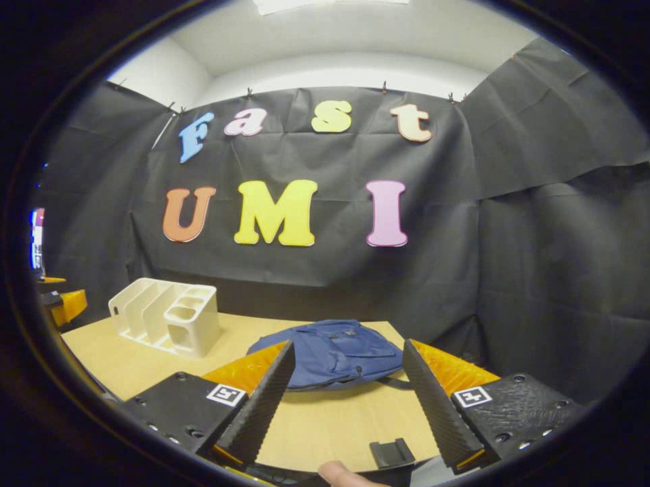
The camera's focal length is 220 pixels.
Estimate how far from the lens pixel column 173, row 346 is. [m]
0.417

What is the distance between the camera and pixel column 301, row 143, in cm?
92.3

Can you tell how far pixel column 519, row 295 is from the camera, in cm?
49.1

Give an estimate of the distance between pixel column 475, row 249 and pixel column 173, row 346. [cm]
108.2

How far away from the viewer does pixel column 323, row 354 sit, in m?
0.408

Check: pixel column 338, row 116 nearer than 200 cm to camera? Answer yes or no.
yes

